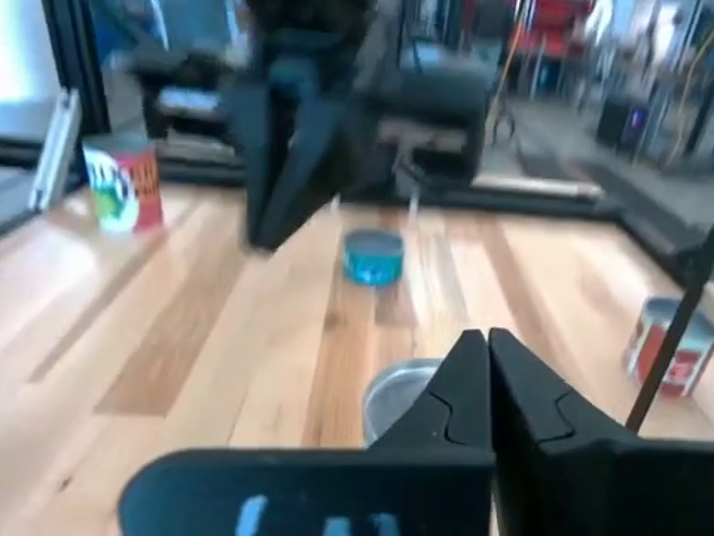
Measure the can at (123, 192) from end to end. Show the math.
Actual size ≈ 10.7 cm
Edge pixels: (117, 134), (128, 231)
Size in the image = sqrt((128 - 117)^2 + (231 - 134)^2) = 98 px
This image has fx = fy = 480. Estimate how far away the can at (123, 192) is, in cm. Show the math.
Depth = focal length * actual size / size in the image = 480 * 10.7 / 98 = 52.4 cm
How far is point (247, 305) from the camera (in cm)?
43.2
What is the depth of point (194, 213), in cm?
59.1
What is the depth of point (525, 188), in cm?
79.1
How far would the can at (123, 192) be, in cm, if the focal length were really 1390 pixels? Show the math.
Depth = focal length * actual size / size in the image = 1390 * 10.7 / 98 = 151.8 cm
